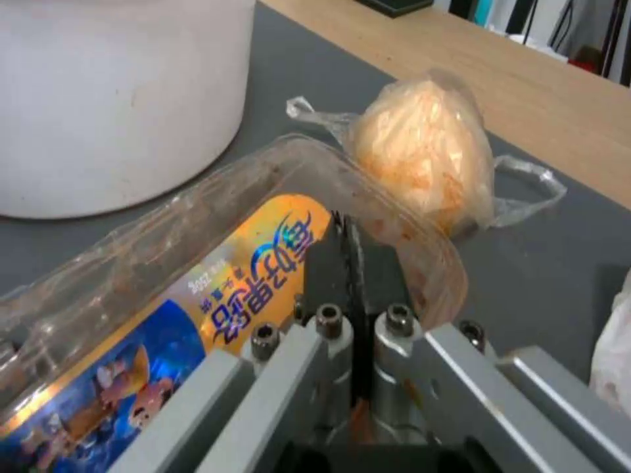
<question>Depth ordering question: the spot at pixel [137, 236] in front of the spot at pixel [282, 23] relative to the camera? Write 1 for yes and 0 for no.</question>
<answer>1</answer>
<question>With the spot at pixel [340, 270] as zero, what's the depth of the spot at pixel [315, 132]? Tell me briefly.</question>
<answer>Around 13.6 cm, I think.</answer>
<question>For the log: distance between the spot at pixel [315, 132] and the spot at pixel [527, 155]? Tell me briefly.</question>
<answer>~18.0 cm</answer>
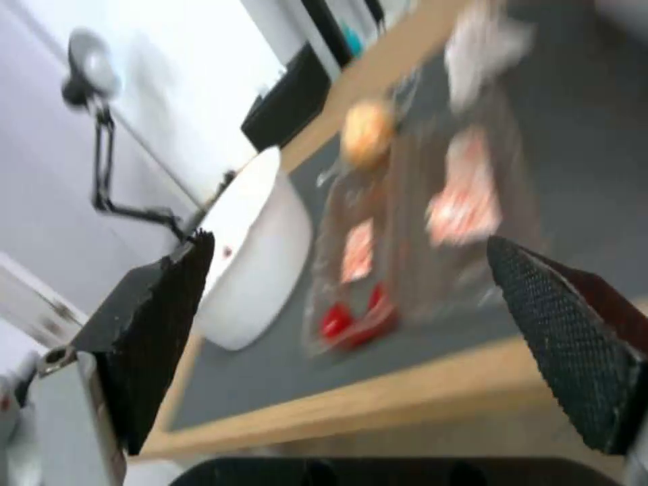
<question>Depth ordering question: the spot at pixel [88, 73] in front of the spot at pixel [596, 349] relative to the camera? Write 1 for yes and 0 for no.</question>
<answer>0</answer>
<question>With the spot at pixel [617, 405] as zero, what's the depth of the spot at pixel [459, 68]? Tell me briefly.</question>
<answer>Around 34.8 cm, I think.</answer>
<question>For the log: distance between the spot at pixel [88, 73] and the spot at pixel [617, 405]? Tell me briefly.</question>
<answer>~98.6 cm</answer>
